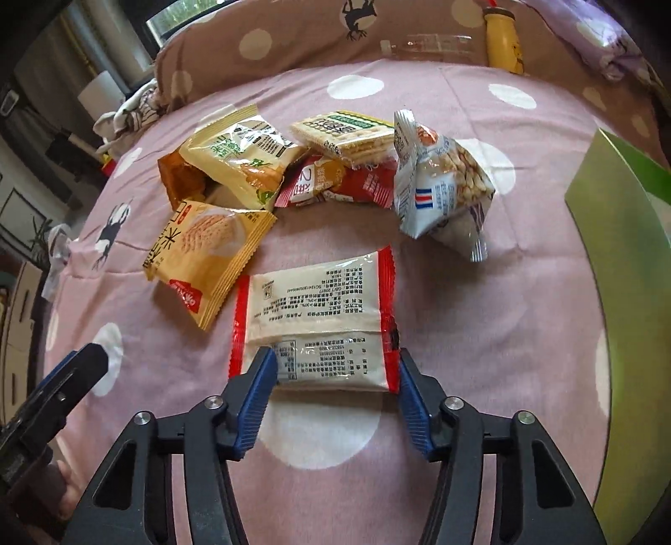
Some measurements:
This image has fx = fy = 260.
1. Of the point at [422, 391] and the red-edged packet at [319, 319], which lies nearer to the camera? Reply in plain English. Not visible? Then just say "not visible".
That's the point at [422, 391].
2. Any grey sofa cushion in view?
No
